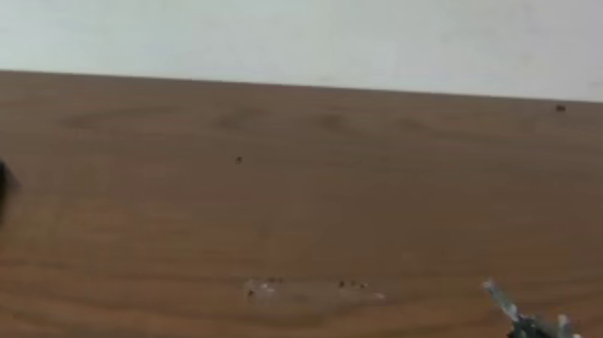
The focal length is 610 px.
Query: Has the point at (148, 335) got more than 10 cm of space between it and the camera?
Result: Yes.
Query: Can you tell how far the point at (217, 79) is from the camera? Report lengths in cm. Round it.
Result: 61 cm.
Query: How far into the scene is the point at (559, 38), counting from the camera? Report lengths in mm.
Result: 630 mm.
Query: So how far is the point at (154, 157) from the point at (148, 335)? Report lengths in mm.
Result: 186 mm.
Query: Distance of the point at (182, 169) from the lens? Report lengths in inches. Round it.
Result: 18 in.
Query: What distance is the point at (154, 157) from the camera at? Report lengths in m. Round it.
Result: 0.47 m.
